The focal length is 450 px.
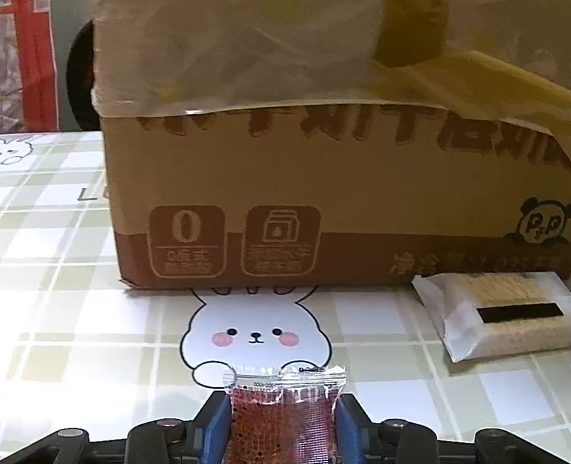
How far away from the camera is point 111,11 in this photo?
0.157 m

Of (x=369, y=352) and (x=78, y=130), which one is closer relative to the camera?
(x=369, y=352)

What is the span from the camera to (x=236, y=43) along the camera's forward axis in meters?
0.174

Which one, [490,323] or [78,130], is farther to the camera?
[78,130]

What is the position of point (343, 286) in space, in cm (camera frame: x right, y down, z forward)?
(3.4, 3.2, 26.7)

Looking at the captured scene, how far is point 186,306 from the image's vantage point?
241mm

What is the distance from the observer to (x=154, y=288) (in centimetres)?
24.3

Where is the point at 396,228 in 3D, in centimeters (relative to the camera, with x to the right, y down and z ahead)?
(6.1, -0.3, 24.5)

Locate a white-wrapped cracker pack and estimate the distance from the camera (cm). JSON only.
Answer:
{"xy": [506, 323], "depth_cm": 22.3}

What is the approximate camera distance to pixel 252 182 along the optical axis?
21.4 cm

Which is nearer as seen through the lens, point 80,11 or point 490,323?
point 490,323

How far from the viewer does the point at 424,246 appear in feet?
0.841

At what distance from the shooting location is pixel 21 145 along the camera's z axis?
407 mm

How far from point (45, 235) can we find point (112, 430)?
0.174 metres

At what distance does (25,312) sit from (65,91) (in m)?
1.300

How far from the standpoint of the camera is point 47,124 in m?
1.002

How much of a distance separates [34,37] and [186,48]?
3.119ft

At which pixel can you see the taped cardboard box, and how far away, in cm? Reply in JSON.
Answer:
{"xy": [349, 191], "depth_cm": 22.7}

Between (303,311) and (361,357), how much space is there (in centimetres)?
4.2
